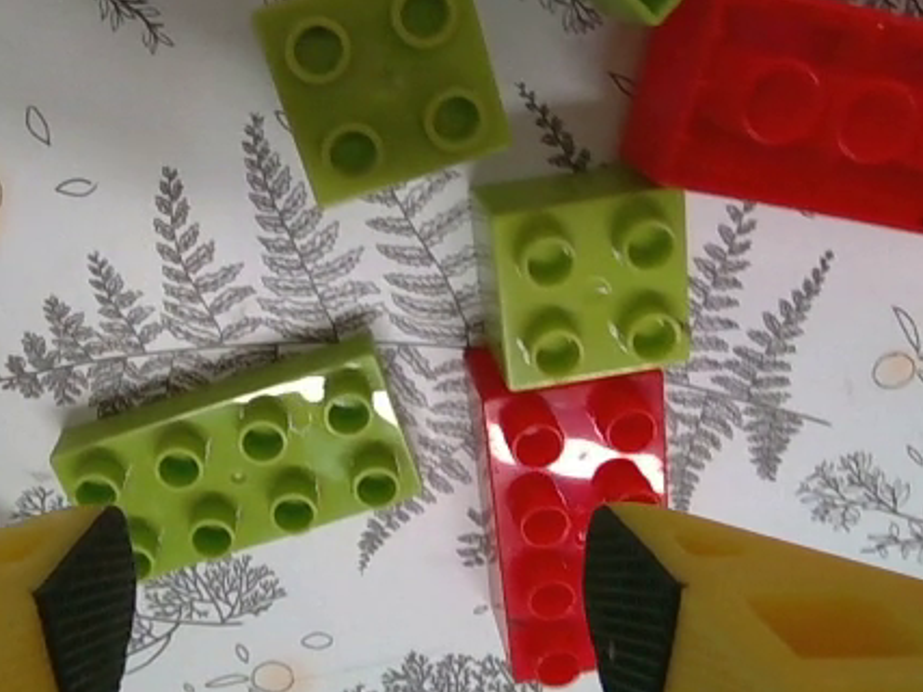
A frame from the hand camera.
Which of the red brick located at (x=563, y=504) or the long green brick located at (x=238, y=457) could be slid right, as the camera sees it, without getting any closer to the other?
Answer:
the red brick
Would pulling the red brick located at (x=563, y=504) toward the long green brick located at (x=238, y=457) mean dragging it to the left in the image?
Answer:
yes
